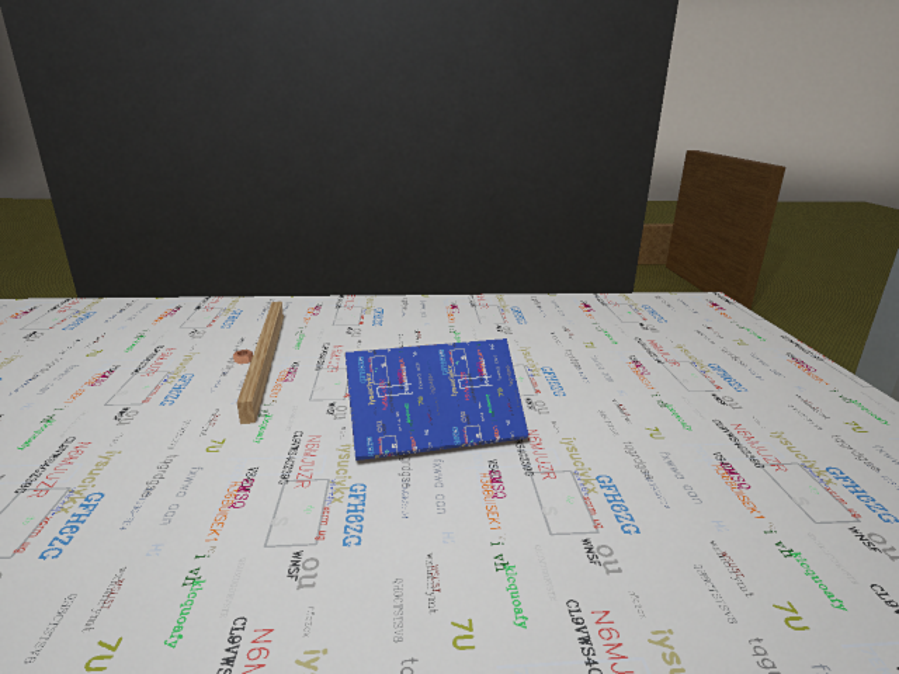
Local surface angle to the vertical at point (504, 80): 0 deg
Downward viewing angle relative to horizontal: 23 deg
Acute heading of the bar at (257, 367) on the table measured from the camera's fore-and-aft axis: 10 deg
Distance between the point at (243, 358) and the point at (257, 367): 5.8cm
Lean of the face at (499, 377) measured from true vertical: 48 deg
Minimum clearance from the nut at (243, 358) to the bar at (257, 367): 0.7cm
